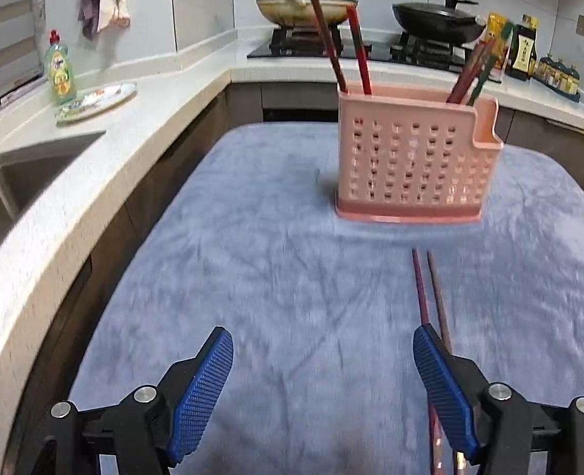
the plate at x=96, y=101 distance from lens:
571 mm
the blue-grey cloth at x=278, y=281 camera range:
300 mm
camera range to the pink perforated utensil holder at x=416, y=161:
303 mm
